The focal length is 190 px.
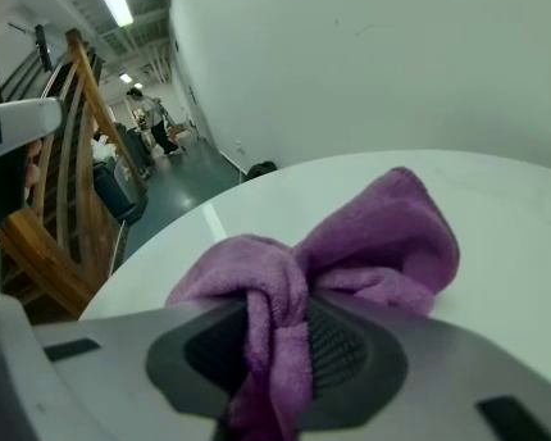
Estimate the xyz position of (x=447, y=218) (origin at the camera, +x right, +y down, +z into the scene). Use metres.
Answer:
(0.142, 0.003, 0.127)

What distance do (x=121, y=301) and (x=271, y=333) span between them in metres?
0.164

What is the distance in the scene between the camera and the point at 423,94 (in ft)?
0.786

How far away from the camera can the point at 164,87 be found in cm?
310.0

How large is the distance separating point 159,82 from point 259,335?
4662mm

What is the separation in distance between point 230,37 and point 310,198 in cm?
105.9

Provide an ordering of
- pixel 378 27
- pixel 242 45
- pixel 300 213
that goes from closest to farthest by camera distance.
pixel 300 213 → pixel 378 27 → pixel 242 45

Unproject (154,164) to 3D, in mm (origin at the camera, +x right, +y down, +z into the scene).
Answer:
(-2271, -978, 3175)

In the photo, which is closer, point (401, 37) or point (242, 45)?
point (401, 37)

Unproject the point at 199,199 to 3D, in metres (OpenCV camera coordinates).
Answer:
(-0.769, -0.200, 1.871)

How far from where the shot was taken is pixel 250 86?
2.617ft

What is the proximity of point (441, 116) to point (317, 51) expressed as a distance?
347 millimetres

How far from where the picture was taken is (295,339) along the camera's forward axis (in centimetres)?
9.4

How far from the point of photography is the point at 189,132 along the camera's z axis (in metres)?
3.626

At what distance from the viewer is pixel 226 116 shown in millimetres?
1413

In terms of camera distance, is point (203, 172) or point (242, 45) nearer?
point (242, 45)

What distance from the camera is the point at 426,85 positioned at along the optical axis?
8.91 inches

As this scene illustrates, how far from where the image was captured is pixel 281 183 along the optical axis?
0.775 ft

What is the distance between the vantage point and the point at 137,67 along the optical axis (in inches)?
100.32

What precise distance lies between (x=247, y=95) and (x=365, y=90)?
29.09 inches

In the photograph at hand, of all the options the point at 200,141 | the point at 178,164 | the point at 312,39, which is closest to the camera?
the point at 312,39

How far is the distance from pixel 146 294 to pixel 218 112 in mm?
1818

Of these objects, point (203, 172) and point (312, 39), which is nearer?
point (312, 39)
